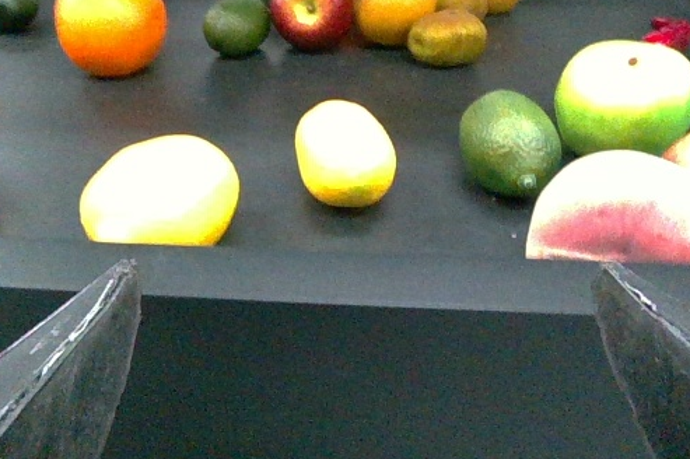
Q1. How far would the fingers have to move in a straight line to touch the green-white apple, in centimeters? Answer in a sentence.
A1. It's 30.6 cm.

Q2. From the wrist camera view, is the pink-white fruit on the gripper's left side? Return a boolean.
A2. false

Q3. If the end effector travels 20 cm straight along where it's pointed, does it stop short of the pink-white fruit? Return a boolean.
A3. false

